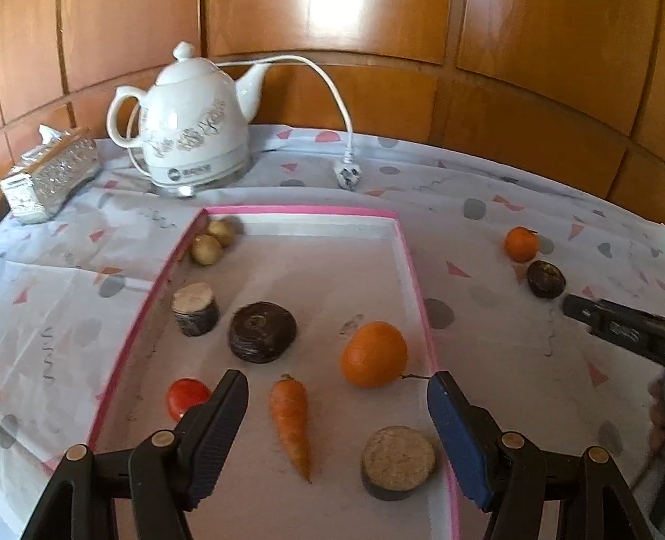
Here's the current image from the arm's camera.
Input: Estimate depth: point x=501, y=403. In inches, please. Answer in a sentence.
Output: The image puts point x=501, y=403 at a depth of 7.1 inches.
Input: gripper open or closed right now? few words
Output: Open, jaws wide apart
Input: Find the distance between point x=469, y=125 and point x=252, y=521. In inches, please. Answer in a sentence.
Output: The distance from point x=469, y=125 to point x=252, y=521 is 21.3 inches.
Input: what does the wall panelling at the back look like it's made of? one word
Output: Wood
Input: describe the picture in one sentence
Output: A black gripper reaches over a pink-edged white tray holding a carrot, an orange, a small red tomato and some dark and brown round items, with a white floral kettle and a silver tissue box behind it on a patterned tablecloth.
